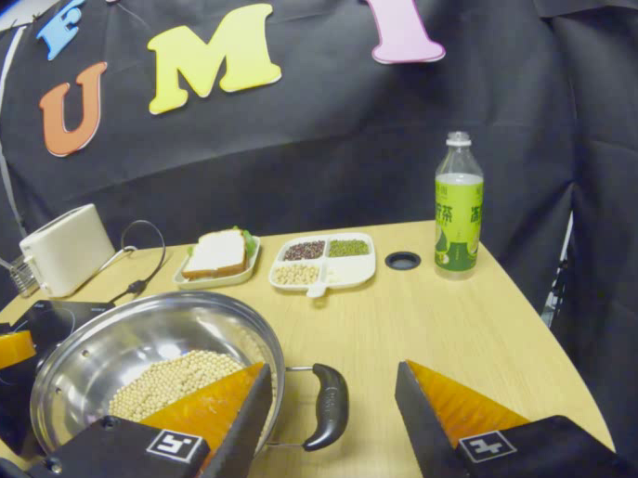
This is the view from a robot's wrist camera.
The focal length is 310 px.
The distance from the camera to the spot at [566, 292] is 0.639 m.
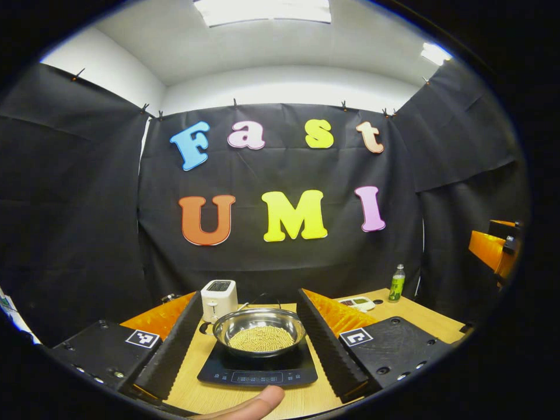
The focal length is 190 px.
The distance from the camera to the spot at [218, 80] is 1.629 m.
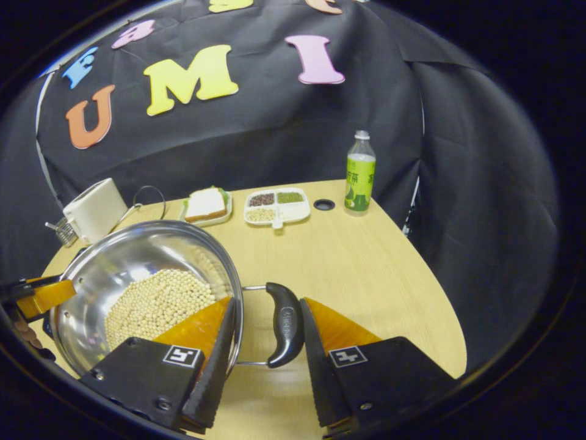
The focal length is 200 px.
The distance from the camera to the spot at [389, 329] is 0.213 m.
